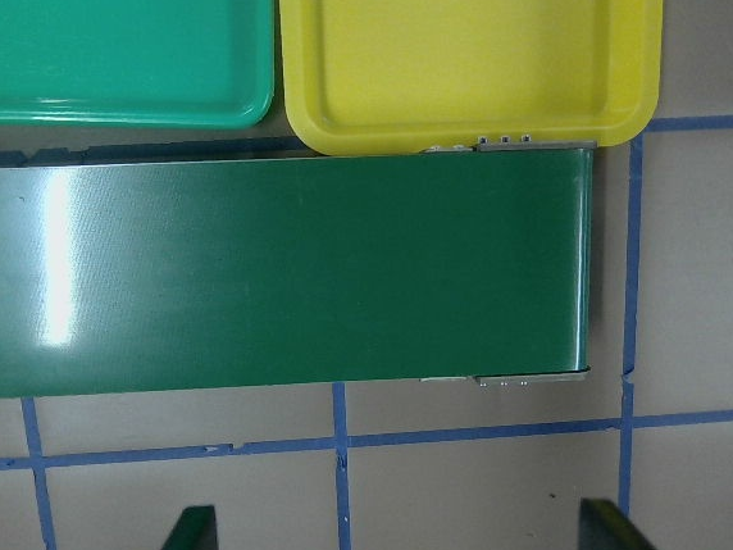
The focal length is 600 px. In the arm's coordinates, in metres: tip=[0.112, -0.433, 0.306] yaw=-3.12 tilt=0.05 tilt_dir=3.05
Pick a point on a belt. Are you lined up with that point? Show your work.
Belt: pixel (258, 269)
Going straight down, the gripper lands at: (354, 350)
Error right in the image ≈ -0.063 m
Error up in the image ≈ 0.055 m
Image right, in the arm's axes = (cos(yaw), sin(yaw)) = (cos(-3.12), sin(-3.12)) = (-1.000, -0.022)
Image up, in the arm's axes = (-sin(yaw), cos(yaw)) = (0.022, -1.000)
Move = error right × image right + error up × image up = -0.063 × (-1.000, -0.022) + 0.055 × (0.022, -1.000) = (0.064, -0.054) m
Goal = tip + move = (0.112, -0.433) + (0.064, -0.054) = (0.176, -0.487) m
Length of the move = √(0.064² + (-0.054)²) = 0.084 m
Lined up (within 0.02 m)? 0.084 ≥ 0.02, so no
